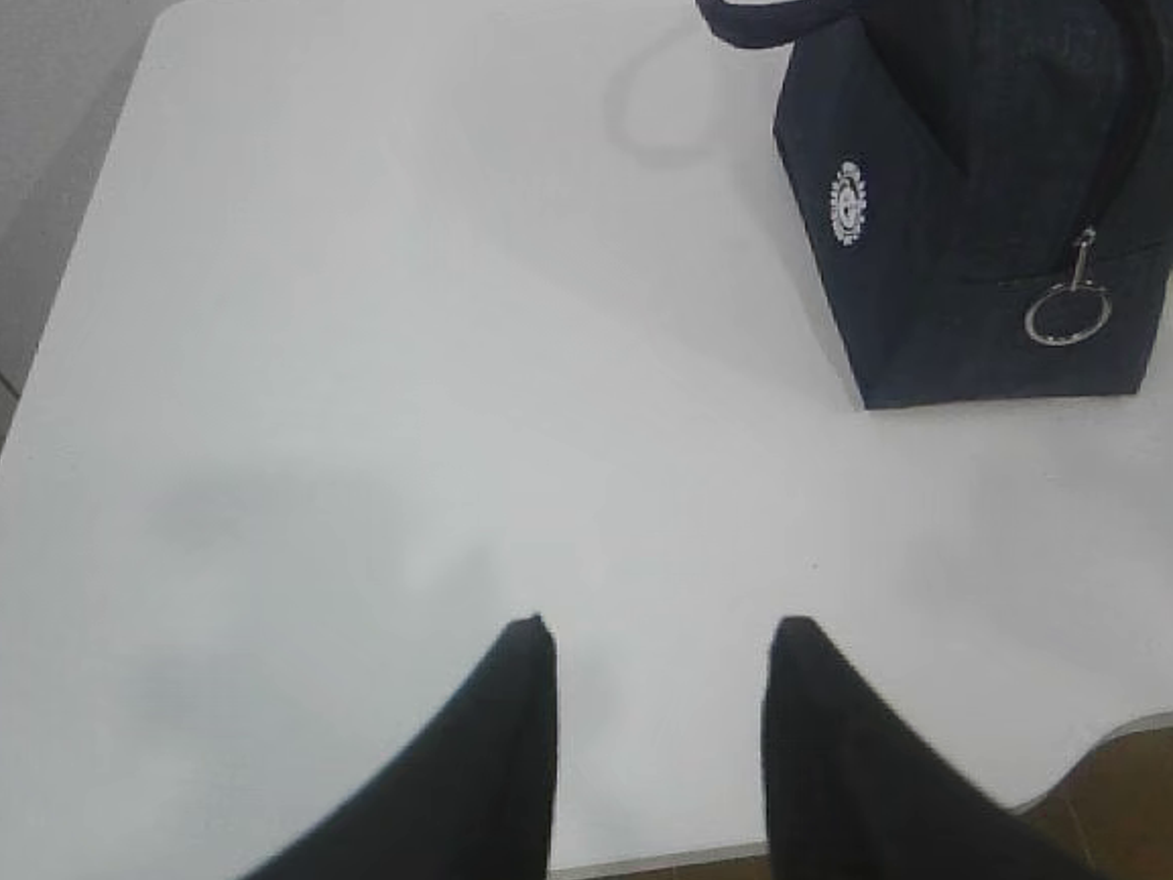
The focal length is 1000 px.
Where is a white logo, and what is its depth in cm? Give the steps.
Position in the image: (850, 185)
Edge pixels: (848, 161), (848, 244)
Span in pixels = 244 - 161 = 83 px
True span ≈ 3.6 cm
Distance = focal length · true span / span in pixels = 1000 · 3.6 / 83 = 43.4 cm
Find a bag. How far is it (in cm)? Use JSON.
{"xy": [1003, 139], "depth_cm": 34.2}
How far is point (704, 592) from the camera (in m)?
0.40
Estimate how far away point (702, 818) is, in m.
0.35
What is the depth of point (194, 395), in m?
0.49
